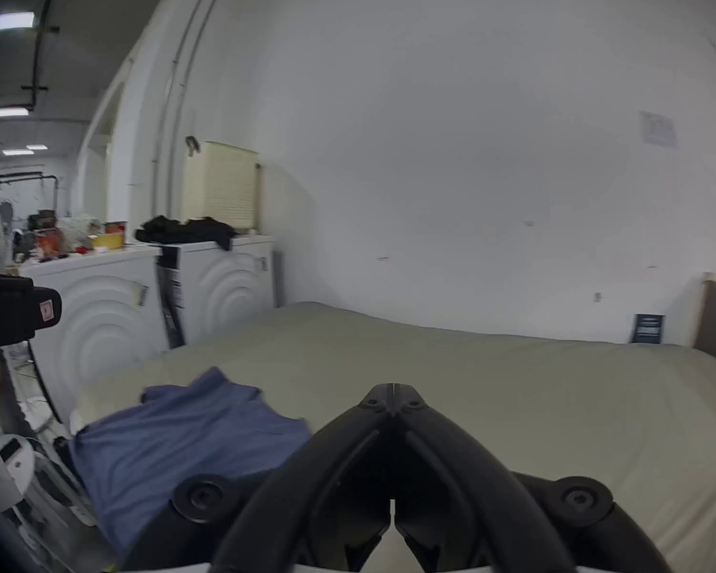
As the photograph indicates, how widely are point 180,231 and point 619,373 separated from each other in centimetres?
173.0

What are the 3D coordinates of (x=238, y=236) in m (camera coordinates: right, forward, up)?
(-0.574, 1.217, 0.228)

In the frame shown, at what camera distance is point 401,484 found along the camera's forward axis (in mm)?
85

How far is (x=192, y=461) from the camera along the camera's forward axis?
1.269ft

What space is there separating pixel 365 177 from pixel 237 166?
70.9 centimetres

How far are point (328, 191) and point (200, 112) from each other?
131.7 centimetres

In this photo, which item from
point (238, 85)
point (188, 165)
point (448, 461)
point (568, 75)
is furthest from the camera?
point (238, 85)

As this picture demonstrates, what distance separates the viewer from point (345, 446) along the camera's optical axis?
0.228 ft

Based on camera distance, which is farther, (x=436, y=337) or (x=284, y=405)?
(x=436, y=337)

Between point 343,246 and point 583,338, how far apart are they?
3.957ft

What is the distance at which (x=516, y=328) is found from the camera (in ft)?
3.31

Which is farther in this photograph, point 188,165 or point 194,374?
point 188,165

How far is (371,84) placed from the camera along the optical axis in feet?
3.63

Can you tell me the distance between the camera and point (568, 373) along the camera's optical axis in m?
0.63

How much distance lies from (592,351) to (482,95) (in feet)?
3.75

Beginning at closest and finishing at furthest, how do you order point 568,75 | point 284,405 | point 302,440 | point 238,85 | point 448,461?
point 448,461 → point 302,440 → point 284,405 → point 568,75 → point 238,85

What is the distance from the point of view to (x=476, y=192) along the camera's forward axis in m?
1.00

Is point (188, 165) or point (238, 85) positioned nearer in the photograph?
point (188, 165)

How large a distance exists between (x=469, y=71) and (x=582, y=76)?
20.83 inches

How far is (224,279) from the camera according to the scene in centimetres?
112.5

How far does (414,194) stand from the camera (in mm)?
1121

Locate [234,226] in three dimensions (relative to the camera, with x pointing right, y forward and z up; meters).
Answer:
(-0.675, 1.366, 0.311)

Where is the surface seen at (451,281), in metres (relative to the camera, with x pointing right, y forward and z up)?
(0.397, 1.114, 0.017)
